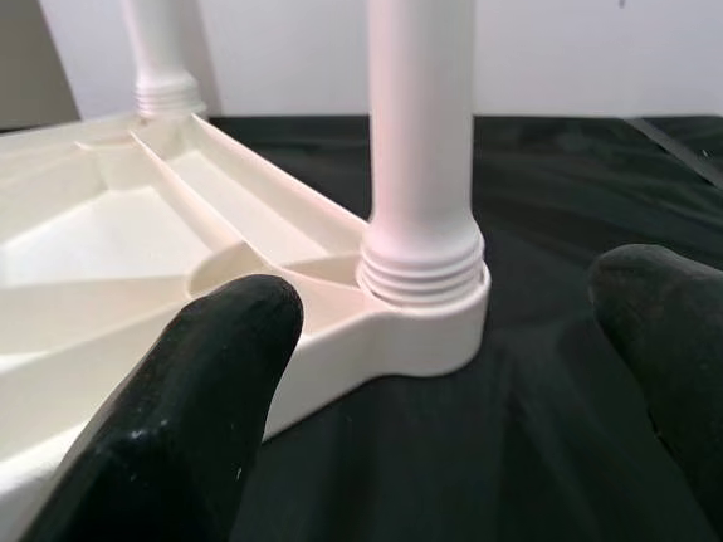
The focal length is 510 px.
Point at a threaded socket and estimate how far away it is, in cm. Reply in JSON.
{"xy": [421, 273], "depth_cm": 19.5}
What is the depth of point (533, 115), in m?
0.45
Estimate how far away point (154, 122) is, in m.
0.44
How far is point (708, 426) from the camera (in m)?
0.07
